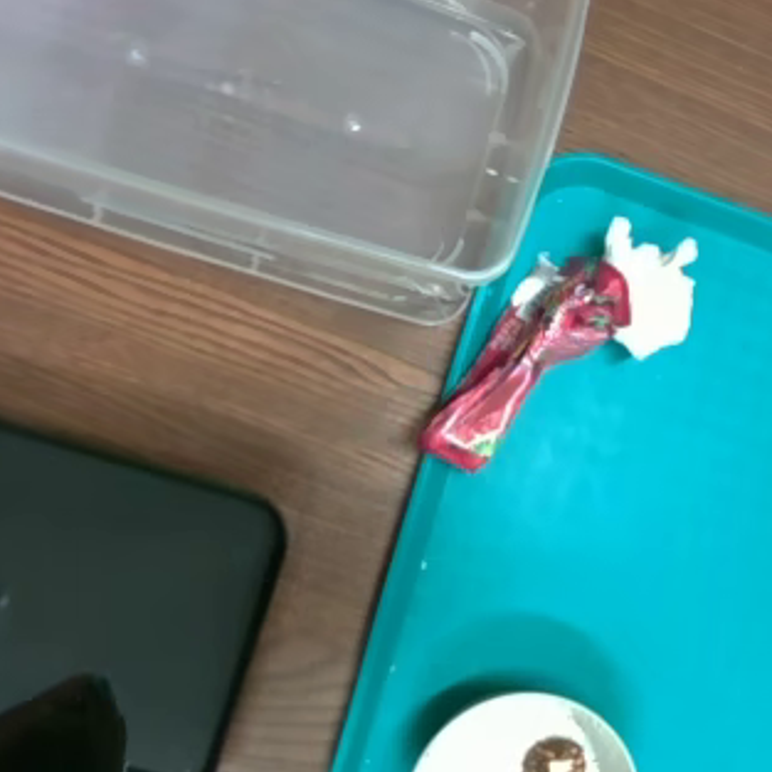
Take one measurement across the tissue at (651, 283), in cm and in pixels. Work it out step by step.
True size ≈ 6.2 cm
Opposite edges: (651, 242), (651, 356)
Size in the image = 356 − 242 = 114 px
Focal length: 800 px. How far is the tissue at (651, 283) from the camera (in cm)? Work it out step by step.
Depth = focal length × true size ÷ size in the image = 800 × 6.2 ÷ 114 = 43.5 cm
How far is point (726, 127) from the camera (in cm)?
48.4
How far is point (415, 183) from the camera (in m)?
0.45
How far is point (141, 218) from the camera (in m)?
0.41
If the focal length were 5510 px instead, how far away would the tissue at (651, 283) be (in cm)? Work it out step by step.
Depth = focal length × true size ÷ size in the image = 5510 × 6.2 ÷ 114 = 299.7 cm
